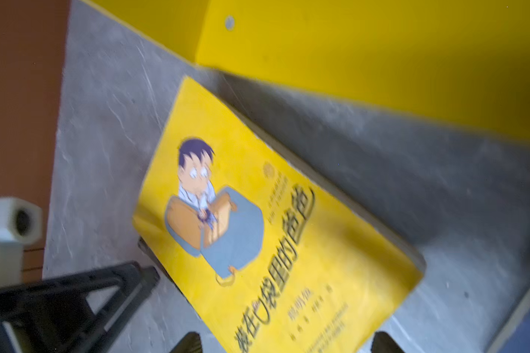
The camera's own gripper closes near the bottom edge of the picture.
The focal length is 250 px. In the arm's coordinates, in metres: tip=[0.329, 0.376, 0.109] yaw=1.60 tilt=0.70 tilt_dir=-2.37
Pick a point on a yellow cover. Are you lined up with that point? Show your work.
Yellow cover: pixel (292, 278)
Going straight down, the gripper lands at: (333, 296)
Offset right in the image ≈ -0.028 m
Offset up in the image ≈ 0.006 m
Image right, in the arm's axes = (cos(yaw), sin(yaw)) = (cos(1.60), sin(1.60)) = (-0.029, 1.000)
Image up, in the arm's axes = (-sin(yaw), cos(yaw)) = (-1.000, -0.029)
Move = offset right · image right + offset up · image up = -0.028 · (-0.029, 1.000) + 0.006 · (-1.000, -0.029) = (-0.005, -0.028) m
New position = tip + move = (0.329, 0.376) + (-0.005, -0.028) = (0.324, 0.348) m
Length of the move = √((-0.005)² + (-0.028)²) = 0.028 m
Lined up (within 0.02 m)? 0.028 ≥ 0.02, so no
